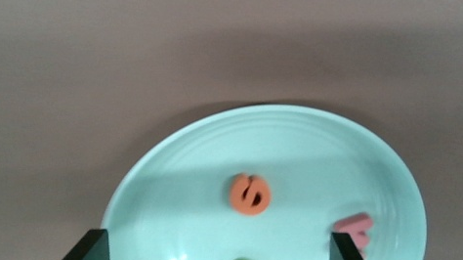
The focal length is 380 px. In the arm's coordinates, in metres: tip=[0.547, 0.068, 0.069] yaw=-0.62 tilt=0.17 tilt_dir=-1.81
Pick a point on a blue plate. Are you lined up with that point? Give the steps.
Blue plate: at (177, 231)
Where the gripper would land: (221, 170)
Offset right in the picture ≈ -0.029 m
Offset up in the picture ≈ -0.042 m
Picture right, in the arm's axes = (cos(yaw), sin(yaw)) = (cos(-0.62), sin(-0.62)) = (0.814, -0.581)
Picture up, in the arm's axes = (-sin(yaw), cos(yaw)) = (0.581, 0.814)
Move = offset right × picture right + offset up × picture up = -0.029 × (0.814, -0.581) + (-0.042) × (0.581, 0.814) = (-0.048, -0.017) m
New position = tip + move = (0.547, 0.068) + (-0.048, -0.017) = (0.499, 0.051) m
Distance to move = √((-0.048)² + (-0.017)²) = 0.051 m
Lined up (within 0.02 m)? 0.051 ≥ 0.02, so no
